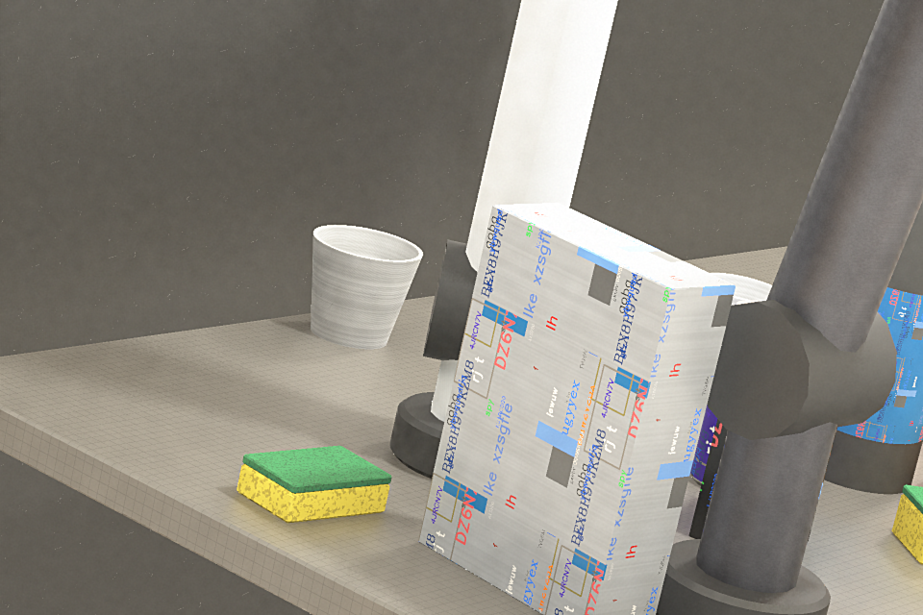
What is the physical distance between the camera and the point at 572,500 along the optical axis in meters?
2.006

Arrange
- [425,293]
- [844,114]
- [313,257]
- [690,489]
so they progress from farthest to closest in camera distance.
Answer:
1. [425,293]
2. [313,257]
3. [690,489]
4. [844,114]

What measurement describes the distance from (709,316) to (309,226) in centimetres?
79.2

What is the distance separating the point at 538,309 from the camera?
2.019 metres

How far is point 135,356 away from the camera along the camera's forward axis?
2349mm

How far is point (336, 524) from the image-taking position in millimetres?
2107

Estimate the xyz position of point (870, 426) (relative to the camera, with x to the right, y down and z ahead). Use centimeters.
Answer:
(30.0, 8.7, 239.3)

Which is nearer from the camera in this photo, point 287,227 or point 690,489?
point 690,489

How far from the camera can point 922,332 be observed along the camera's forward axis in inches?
93.51

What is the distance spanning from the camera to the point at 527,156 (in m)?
2.169

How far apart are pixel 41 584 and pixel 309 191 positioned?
391 mm

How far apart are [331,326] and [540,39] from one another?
415mm

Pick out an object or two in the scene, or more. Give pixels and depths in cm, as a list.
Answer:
- sponge (313, 483): 209.2 cm
- box (574, 413): 200.2 cm

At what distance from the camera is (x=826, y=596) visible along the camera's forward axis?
2.071m

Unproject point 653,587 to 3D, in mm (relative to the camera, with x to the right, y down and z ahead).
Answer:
(119, 174, 2030)

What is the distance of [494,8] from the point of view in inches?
110.61

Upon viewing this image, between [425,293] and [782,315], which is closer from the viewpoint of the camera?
[782,315]

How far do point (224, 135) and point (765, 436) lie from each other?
0.728 meters
